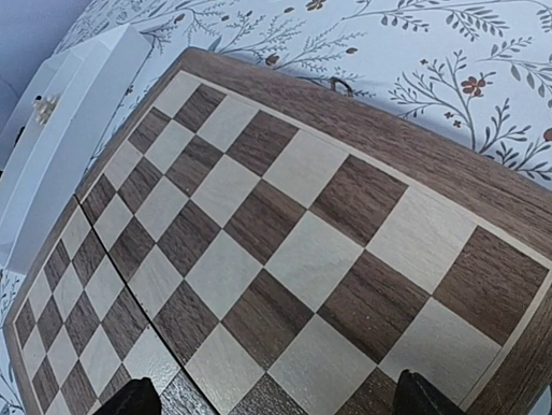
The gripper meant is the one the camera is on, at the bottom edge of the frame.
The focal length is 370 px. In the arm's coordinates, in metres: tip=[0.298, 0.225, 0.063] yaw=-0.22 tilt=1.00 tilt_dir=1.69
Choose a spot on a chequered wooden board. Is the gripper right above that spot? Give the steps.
Chequered wooden board: pixel (294, 272)
Spot straight below the gripper: (315, 394)
Gap right in the picture ≈ -0.007 m
Gap up in the picture ≈ 0.048 m
Picture right, in the arm's axes = (cos(yaw), sin(yaw)) = (cos(-0.22), sin(-0.22)) = (0.976, -0.218)
Picture up, in the arm's axes = (-sin(yaw), cos(yaw)) = (0.218, 0.976)
Move = gap right × picture right + gap up × picture up = -0.007 × (0.976, -0.218) + 0.048 × (0.218, 0.976) = (0.004, 0.048) m
New position = tip + move = (0.298, 0.225) + (0.004, 0.048) = (0.302, 0.273) m
Distance to move = √(0.004² + 0.048²) = 0.048 m
Lined up (within 0.02 m)? 0.048 ≥ 0.02, so no
